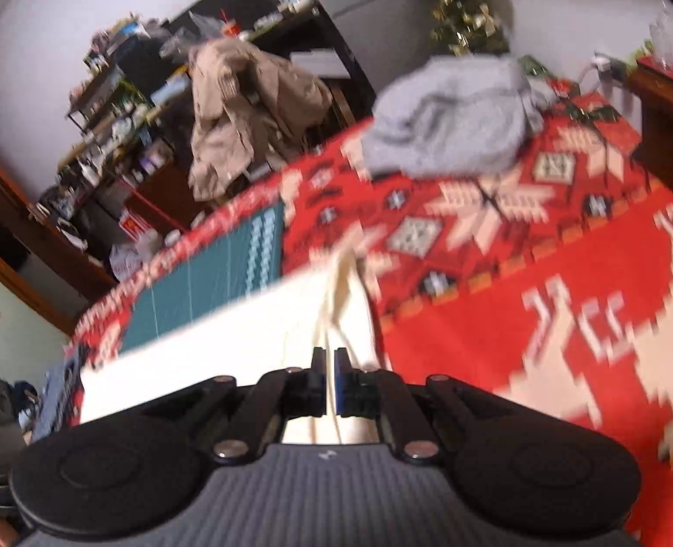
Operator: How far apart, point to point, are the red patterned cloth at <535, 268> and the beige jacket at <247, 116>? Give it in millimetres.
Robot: Just about 960 mm.
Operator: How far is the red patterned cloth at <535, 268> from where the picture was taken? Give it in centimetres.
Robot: 16.0 cm from the camera.
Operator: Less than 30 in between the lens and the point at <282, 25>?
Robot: No.
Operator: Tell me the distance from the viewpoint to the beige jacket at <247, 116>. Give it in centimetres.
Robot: Around 89.3 cm.
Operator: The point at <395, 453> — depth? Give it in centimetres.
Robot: The point at <395, 453> sits about 5.2 cm away.
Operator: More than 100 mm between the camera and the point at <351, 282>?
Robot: Yes.
